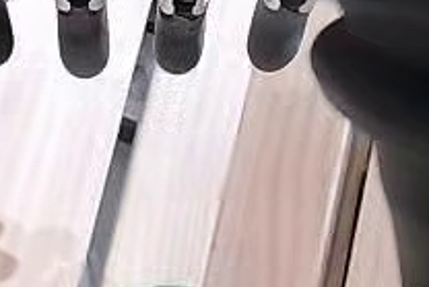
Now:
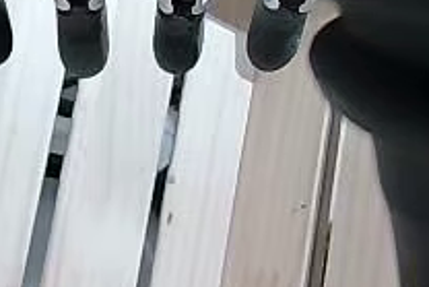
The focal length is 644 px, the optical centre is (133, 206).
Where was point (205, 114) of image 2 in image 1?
out of view
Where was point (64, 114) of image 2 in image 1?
out of view
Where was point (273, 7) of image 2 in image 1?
on the gripper
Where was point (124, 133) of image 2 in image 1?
out of view
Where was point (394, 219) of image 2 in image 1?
on the gripper
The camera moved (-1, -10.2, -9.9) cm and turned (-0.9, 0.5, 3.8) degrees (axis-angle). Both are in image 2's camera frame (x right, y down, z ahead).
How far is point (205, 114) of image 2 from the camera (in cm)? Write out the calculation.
Match in image 1: out of view, so can't triangulate
Depth ≈ 39.5 cm
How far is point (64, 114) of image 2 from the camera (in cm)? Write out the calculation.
Match in image 1: out of view, so can't triangulate
Depth ≈ 34.3 cm
